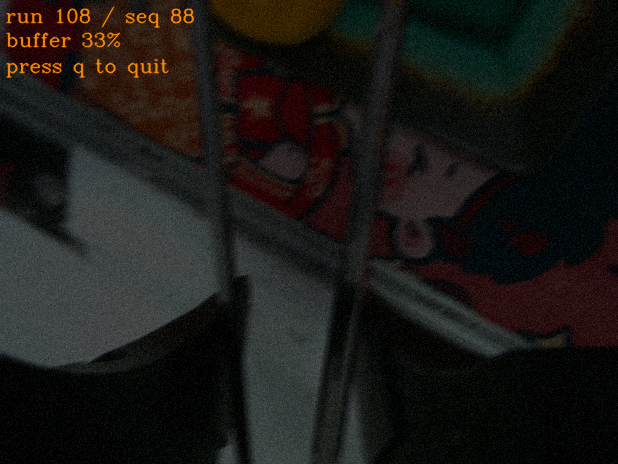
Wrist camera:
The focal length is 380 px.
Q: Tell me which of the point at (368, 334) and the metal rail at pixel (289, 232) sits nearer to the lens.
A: the point at (368, 334)
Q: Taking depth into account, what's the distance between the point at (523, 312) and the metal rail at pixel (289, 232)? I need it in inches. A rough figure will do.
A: 6 inches
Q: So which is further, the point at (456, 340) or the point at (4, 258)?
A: the point at (4, 258)
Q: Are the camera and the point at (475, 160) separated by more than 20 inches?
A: no
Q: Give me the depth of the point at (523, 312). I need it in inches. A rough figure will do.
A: 8 inches
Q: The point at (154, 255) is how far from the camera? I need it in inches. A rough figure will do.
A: 12 inches
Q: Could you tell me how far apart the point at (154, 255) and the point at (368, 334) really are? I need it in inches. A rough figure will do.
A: 10 inches
